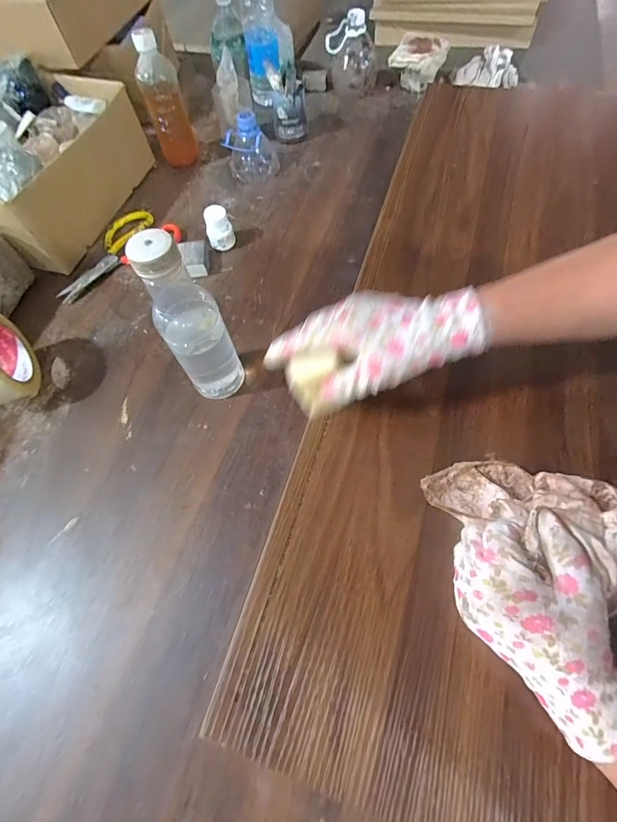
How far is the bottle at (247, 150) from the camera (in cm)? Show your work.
Endpoints: (241, 112), (263, 178)
Physical size ≈ 12.1 cm
Size in the image = √((263 - 241)² + (178 - 112)²) = 70 px
Focal length ≈ 370 px
Depth = focal length · physical size / size in the image = 370 · 12.1 / 70 = 64.0 cm
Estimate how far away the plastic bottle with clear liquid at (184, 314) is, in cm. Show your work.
Endpoints: (133, 237), (236, 392)
Physical size ≈ 19.5 cm
Size in the image = √((236 - 133)² + (392 - 237)²) = 186 px
Depth = focal length · physical size / size in the image = 370 · 19.5 / 186 = 38.8 cm
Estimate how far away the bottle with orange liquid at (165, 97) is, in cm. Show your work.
Endpoints: (140, 27), (186, 167)
Physical size ≈ 25.1 cm
Size in the image = √((186 - 140)² + (167 - 27)²) = 147 px
Depth = focal length · physical size / size in the image = 370 · 25.1 / 147 = 63.2 cm
